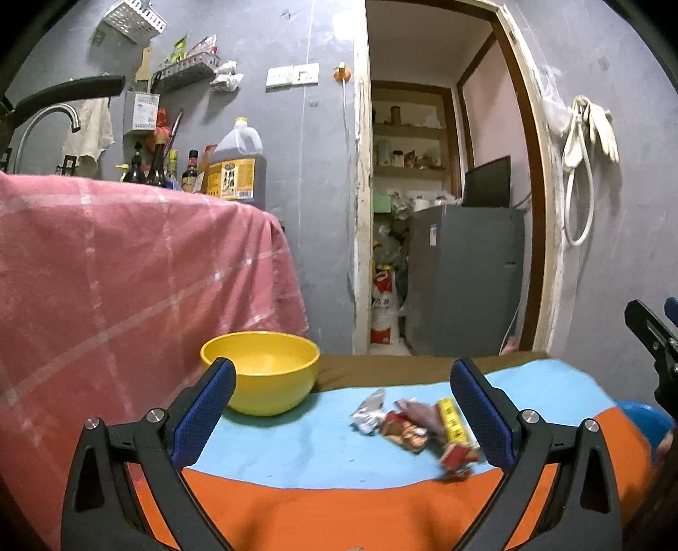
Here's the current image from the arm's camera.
Question: Estimate how far from the lens the open doorway seen at (441, 212) is.
Answer: 1.046 m

Question: Estimate how far from the lens the spot at pixel (257, 399) is.
Answer: 0.223 m

Question: Estimate how far from the lens the oil jug seen at (237, 165) is.
Answer: 0.490 m

Question: Estimate how far from the lens the table seen at (297, 449) is.
Answer: 0.204 m

Question: Estimate how far from the lens the spot at pixel (123, 364) is.
Answer: 0.156 m

